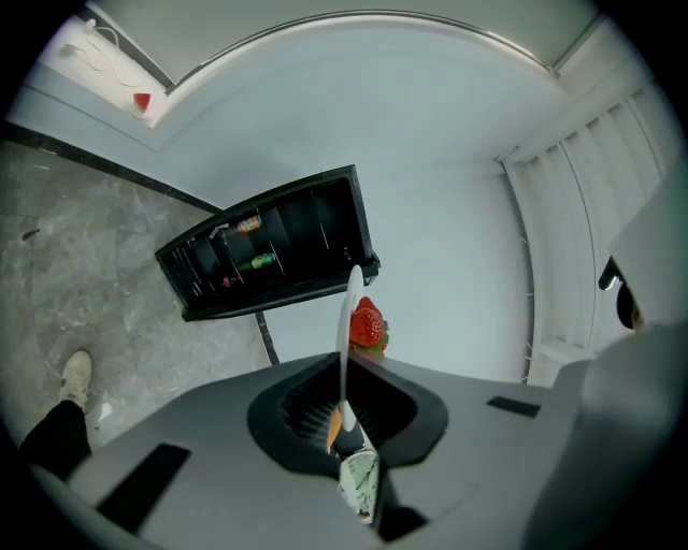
Range to the spot at pixel (x=445, y=204)? Answer: 1158 mm
What is the depth value of the spot at pixel (x=474, y=244)? Answer: 1151 mm
camera to the spot at pixel (x=445, y=274) longer than camera to the spot at pixel (x=259, y=177)? Answer: yes
How far away does the spot at pixel (x=376, y=205) sit from the point where this was shot? Answer: 1203 mm
What distance is there between the spot at pixel (x=474, y=244) and the spot at pixel (x=376, y=205)? Answer: 898 mm
